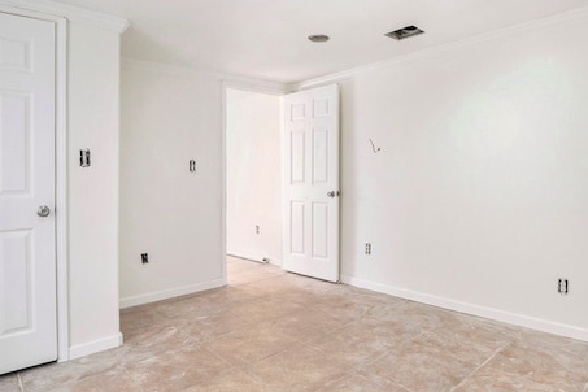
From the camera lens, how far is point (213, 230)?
14.4ft

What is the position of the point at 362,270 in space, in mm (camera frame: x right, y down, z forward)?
(727, 775, 4233)

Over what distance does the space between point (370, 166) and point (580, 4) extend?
2.18 metres

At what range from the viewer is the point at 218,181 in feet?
14.4

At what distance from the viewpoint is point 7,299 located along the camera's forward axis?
2.57m

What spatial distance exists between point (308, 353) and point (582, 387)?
157 cm

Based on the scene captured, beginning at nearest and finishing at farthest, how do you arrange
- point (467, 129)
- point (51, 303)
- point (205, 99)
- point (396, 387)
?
point (396, 387) → point (51, 303) → point (467, 129) → point (205, 99)

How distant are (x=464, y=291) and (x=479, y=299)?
140 mm

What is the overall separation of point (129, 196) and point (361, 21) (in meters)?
2.57

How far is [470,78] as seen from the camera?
324cm

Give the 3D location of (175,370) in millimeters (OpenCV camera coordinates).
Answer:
(-700, 1046, 2545)

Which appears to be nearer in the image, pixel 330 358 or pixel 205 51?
pixel 330 358

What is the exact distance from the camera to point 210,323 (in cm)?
332

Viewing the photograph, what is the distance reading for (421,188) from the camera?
12.0 feet

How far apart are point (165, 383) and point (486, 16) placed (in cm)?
310

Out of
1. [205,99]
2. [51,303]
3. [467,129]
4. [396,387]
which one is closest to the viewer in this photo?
[396,387]

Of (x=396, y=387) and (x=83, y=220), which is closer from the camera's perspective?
(x=396, y=387)

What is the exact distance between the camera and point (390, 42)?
10.8 ft

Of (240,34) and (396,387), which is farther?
(240,34)

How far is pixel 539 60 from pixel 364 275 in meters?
2.53

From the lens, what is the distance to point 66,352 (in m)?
2.76

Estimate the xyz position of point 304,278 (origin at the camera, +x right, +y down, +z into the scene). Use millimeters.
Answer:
(132, 938, 4691)

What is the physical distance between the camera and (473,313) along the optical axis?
3290 mm
